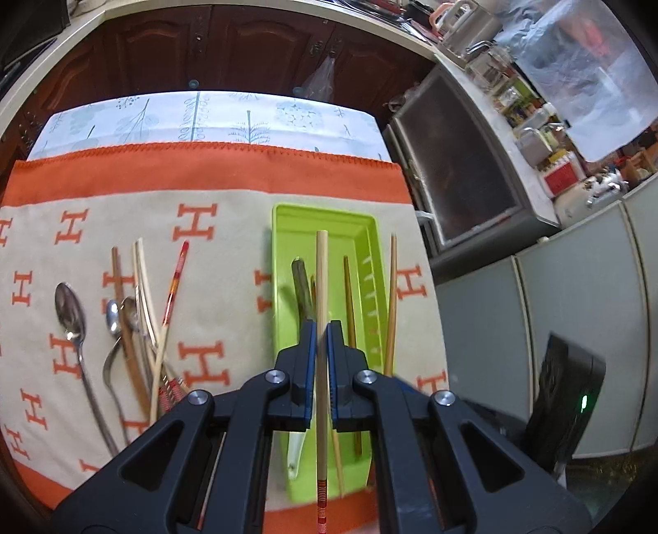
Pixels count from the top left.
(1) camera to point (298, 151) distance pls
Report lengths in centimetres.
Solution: 32.4 centimetres
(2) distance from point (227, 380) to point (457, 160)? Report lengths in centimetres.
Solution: 73.6 centimetres
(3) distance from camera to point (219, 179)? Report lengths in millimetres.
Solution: 269 millimetres
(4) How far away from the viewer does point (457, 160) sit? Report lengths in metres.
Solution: 0.611 metres
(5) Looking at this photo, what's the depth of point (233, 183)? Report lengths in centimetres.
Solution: 27.4 centimetres
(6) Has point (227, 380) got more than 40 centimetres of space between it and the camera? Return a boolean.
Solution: False
